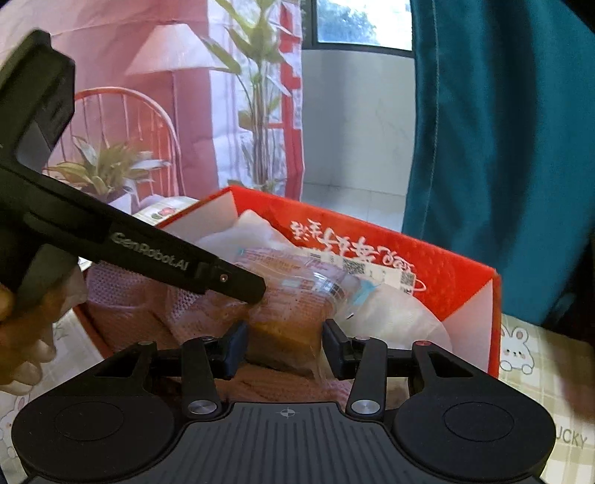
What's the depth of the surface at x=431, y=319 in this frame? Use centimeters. 20.1 centimeters.
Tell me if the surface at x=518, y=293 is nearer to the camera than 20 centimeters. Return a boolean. False
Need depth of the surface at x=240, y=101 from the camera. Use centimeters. 68.2 centimeters.
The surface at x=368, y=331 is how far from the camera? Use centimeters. 19.9 centimeters.
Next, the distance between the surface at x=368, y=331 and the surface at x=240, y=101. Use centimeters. 71.8 centimeters.
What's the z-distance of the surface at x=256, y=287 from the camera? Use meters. 0.145 meters.
